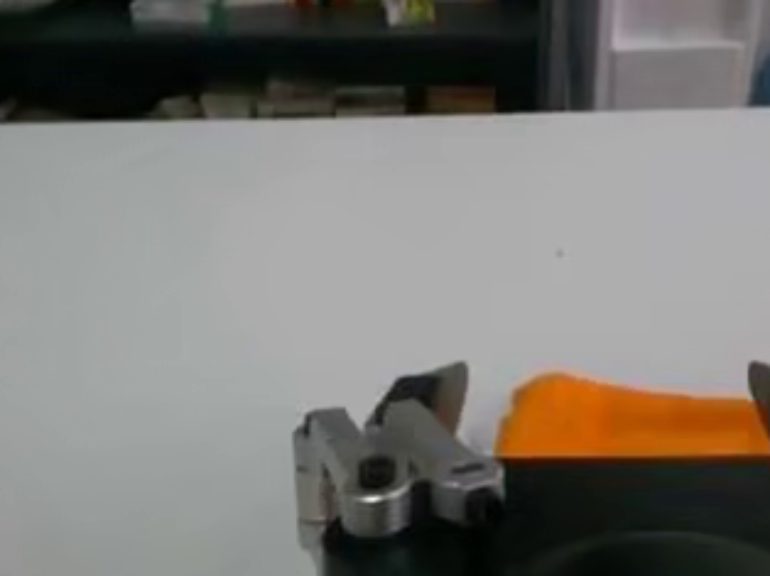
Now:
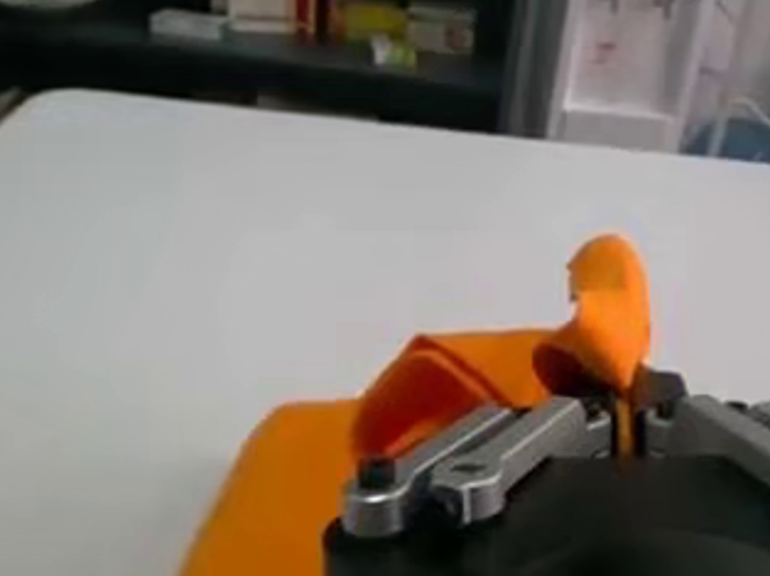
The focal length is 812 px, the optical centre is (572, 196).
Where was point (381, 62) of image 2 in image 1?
[396, 22]
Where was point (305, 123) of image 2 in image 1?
[237, 137]
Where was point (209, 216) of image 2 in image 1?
[42, 346]
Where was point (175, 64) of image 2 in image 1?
[171, 55]
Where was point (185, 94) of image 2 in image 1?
[189, 86]
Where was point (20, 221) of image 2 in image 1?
out of view
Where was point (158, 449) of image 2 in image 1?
out of view
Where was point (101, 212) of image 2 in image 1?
out of view
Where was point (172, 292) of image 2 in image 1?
out of view
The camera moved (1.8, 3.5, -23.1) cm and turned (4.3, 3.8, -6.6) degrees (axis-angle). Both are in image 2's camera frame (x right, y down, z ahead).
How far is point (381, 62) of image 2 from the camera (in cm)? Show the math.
In image 1: (396, 22)
Lens distortion: small
Corrected for the turn = (396, 22) rotated by (-4.3, -3.8, 6.6) degrees = (360, 60)
Parallax in x = 360 - 381 = -21 px
Pixels from centre = 360 - 572 = -212 px
Depth = (focal length * move right - pixels from centre * move ahead) / parallax = (812 * 1.8 - (-212) * (-23.1)) / (-21) = (1461.6 - 4897.2) / (-21) = -3435.6 / (-21) = 163.6 cm
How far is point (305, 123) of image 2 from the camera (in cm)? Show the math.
In image 1: (237, 137)
Lens distortion: small
Corrected for the turn = (237, 137) rotated by (-4.3, -3.8, 6.6) degrees = (180, 155)
Parallax in x = 180 - 305 = -125 px
Pixels from centre = 180 - 572 = -392 px
Depth = (focal length * move right - pixels from centre * move ahead) / parallax = (812 * 1.8 - (-392) * (-23.1)) / (-125) = (1461.6 - 9055.2) / (-125) = -7593.6 / (-125) = 60.7 cm
